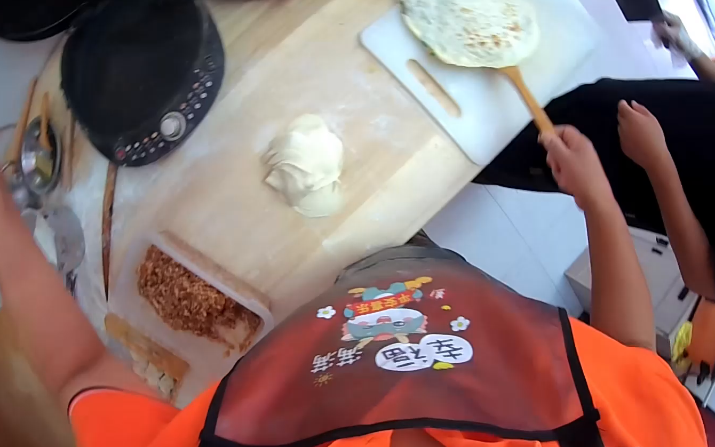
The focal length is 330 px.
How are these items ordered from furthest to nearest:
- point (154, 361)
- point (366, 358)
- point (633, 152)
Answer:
point (154, 361) → point (633, 152) → point (366, 358)

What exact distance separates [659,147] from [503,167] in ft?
1.659

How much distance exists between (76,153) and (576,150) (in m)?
0.841

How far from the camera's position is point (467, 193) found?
56.65 inches

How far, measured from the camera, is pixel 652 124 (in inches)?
13.74

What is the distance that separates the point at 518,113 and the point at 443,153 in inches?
5.83

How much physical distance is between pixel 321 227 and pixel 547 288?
132.2cm

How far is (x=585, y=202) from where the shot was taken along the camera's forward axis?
1.151 feet

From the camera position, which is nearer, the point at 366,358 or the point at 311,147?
the point at 366,358

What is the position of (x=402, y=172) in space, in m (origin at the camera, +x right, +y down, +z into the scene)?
(0.072, -0.081, 0.511)

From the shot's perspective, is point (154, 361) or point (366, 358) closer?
point (366, 358)

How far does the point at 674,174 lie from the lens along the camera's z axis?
12.89 inches

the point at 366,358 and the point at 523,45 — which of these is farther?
the point at 523,45

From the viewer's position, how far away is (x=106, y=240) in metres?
0.481

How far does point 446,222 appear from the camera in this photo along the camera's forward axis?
1358 mm

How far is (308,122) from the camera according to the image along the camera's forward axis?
483mm

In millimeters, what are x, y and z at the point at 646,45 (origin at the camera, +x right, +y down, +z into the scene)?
(624, -388, 417)

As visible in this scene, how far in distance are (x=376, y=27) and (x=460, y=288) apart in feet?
1.340

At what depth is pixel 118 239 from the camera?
1.584 feet

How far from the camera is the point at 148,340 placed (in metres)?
0.501

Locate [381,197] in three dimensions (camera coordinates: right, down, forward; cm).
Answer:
(3.8, -4.2, 52.0)

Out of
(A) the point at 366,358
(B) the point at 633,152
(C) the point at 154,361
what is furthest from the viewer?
(C) the point at 154,361

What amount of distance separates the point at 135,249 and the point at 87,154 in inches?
8.29
